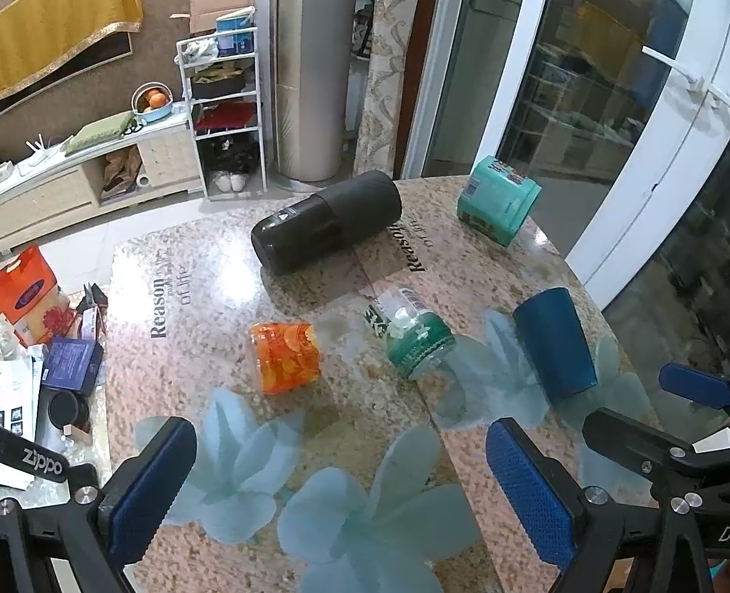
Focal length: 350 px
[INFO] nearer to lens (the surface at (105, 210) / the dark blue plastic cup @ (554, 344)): The dark blue plastic cup @ (554, 344).
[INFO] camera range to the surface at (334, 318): 37.8cm.
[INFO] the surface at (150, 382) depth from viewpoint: 30.4cm.
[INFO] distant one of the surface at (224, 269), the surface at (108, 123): The surface at (108, 123).
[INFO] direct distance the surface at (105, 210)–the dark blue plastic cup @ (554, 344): 199.3cm.
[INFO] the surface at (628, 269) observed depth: 64.6cm.
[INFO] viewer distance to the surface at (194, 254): 41.1cm.
